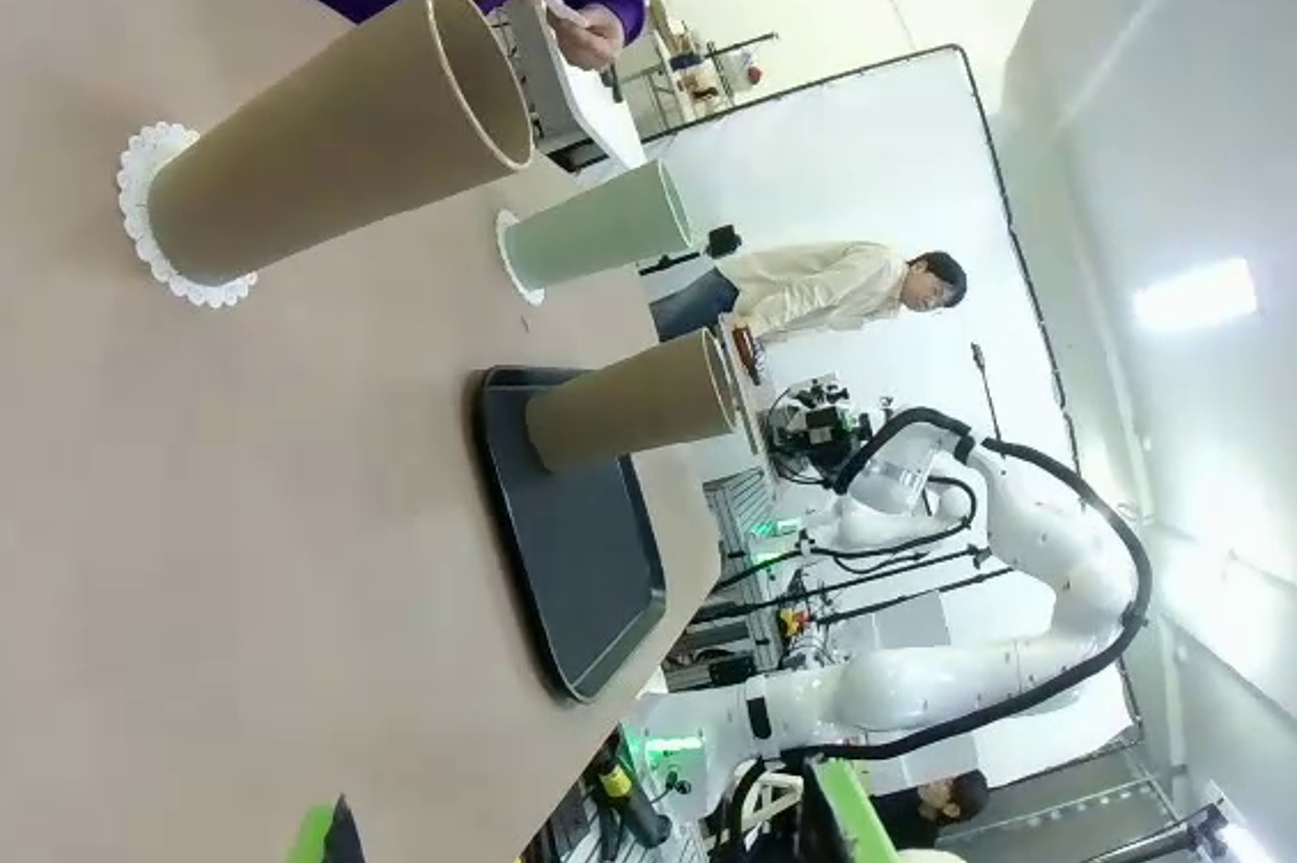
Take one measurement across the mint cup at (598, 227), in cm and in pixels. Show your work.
Actual size ≈ 7.5 cm
Edge pixels: (590, 190), (609, 270)
Size in pixels = √((609 - 590)² + (270 - 190)²) = 82 px
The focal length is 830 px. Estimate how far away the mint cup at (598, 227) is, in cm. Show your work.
Distance = focal length · actual size / size in pixels = 830 · 7.5 / 82 = 75.9 cm
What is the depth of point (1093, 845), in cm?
315.7
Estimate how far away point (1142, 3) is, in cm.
243.5
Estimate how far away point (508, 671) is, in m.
0.534
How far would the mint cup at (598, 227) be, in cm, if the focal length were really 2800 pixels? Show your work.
Distance = focal length · actual size / size in pixels = 2800 · 7.5 / 82 = 256.1 cm
